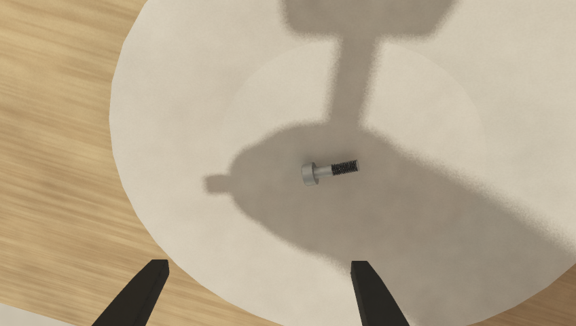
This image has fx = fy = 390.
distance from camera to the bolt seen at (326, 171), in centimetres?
19.1
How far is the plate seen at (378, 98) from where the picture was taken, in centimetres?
17.5
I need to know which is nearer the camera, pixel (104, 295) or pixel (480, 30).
pixel (480, 30)
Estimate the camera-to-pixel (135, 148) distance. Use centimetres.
19.4
